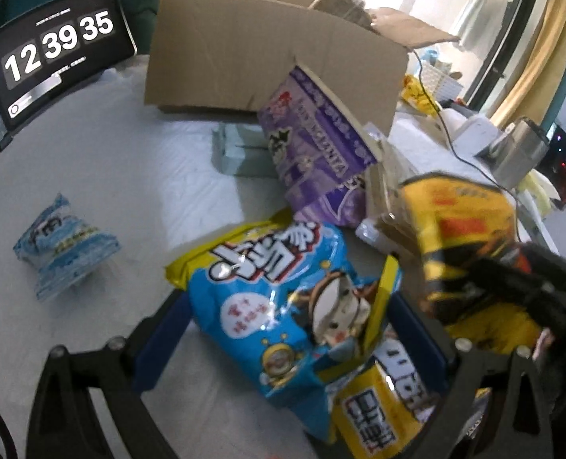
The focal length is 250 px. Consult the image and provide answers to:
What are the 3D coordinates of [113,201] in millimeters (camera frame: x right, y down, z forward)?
(-121, -20, 144)

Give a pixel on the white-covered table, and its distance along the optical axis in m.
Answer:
(122,176), 0.158 m

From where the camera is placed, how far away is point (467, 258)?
91mm

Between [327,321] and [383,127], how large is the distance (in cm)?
24.2

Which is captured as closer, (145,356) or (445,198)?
(145,356)

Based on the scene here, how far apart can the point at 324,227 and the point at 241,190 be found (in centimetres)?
8.4

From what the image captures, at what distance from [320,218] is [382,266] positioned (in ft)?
0.262

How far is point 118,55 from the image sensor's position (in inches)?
9.51

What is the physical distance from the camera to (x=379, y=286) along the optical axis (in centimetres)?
10.3

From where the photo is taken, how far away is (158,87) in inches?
6.41

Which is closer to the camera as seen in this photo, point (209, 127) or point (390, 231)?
point (390, 231)

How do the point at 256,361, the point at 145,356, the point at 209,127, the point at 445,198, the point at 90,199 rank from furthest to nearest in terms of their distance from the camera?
the point at 209,127 → the point at 90,199 → the point at 445,198 → the point at 256,361 → the point at 145,356

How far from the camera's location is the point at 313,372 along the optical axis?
81 mm

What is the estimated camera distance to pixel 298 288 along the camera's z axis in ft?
0.331

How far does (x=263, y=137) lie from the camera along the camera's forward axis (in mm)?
197

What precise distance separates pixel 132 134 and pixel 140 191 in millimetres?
78

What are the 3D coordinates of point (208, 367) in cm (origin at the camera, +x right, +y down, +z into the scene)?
(-3.9, 7.1, 10.8)

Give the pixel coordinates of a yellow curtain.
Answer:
[544,60]

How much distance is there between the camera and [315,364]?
8.2 cm
